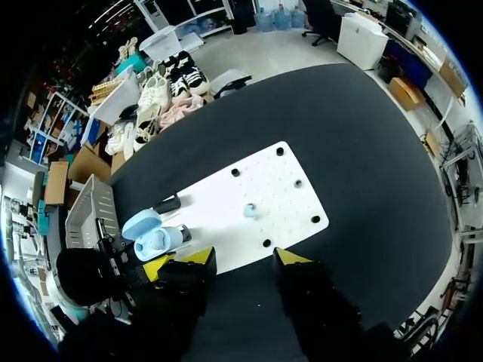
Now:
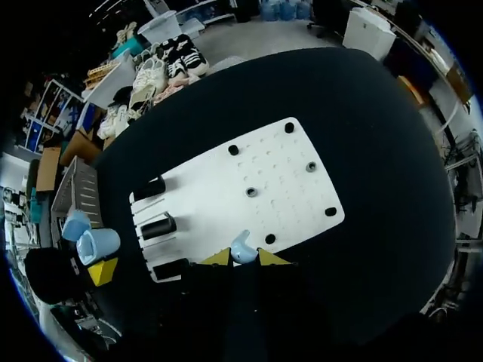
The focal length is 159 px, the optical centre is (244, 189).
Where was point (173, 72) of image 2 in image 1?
[177, 91]
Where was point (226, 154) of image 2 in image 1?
[230, 176]
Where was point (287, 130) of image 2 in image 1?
[278, 154]
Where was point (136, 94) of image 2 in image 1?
[143, 113]
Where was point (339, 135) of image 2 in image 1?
[324, 153]
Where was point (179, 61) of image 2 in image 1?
[181, 80]
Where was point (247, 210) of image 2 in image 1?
[247, 221]
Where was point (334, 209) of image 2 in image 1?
[318, 217]
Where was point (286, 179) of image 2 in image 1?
[278, 194]
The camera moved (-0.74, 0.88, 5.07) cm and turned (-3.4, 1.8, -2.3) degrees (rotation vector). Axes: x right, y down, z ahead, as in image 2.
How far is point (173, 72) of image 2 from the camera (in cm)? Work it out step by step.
Same point in image 1: (177, 91)
Lens distortion: too large to triangulate
Depth ≈ 53.8 cm
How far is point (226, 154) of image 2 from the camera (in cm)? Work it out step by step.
Same point in image 1: (230, 176)
Lens distortion: small
With the camera's turn undone = (230, 176) rotated by (3.4, -1.8, 2.3) degrees = (226, 166)
Shift in y = 166 − 154 = 12 px
Pixels from centre = 166 − 189 = -23 px
Depth = (focal length × move down − pixels from centre × move ahead) / shift = (159 × 0.88 − (-23) × 5.07) / 12 = (139.92 − (-116.61)) / 12 = 256.53 / 12 = 21.4 cm
